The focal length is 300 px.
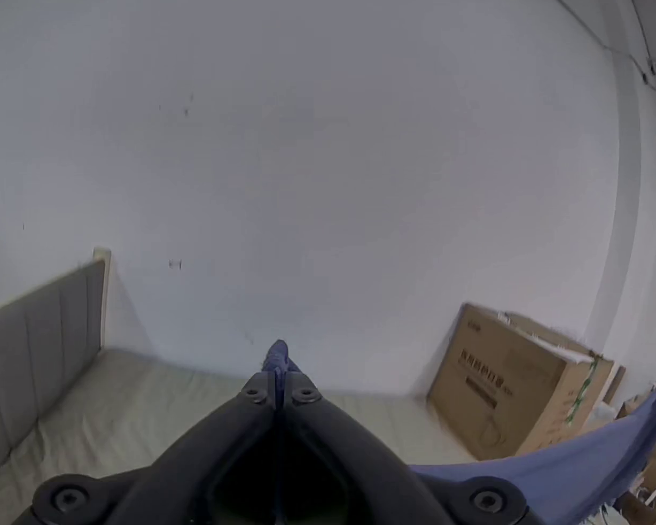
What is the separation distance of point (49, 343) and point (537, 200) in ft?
6.500

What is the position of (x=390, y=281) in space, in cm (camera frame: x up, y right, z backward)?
(-7.7, 25.2, -120.7)

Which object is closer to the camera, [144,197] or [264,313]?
[144,197]

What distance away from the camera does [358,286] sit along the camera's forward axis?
1.179m

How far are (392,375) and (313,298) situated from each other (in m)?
0.544

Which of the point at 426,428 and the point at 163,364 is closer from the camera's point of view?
the point at 163,364

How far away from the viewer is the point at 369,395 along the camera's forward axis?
128.0 centimetres

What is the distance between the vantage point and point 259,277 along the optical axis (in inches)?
42.47

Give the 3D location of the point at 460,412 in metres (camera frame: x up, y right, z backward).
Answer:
(-0.650, 0.593, -1.163)

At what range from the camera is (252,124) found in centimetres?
95.7

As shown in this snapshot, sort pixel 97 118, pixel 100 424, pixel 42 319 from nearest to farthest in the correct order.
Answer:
1. pixel 42 319
2. pixel 100 424
3. pixel 97 118

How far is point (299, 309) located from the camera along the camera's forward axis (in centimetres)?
114.1

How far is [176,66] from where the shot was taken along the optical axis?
0.842m

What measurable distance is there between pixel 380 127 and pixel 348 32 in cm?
40.4

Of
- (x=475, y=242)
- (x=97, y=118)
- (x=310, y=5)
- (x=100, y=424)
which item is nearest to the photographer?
(x=100, y=424)

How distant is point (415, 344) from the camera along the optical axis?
4.296 feet

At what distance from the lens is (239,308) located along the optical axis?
108.4cm

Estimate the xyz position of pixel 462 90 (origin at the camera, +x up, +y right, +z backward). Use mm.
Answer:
(715, 605, -1093)

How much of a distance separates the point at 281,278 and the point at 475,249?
852 mm

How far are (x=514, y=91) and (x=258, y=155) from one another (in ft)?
4.073

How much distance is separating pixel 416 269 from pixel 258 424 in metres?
1.208

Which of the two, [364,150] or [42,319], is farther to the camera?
[364,150]

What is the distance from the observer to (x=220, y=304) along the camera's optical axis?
1.065 m
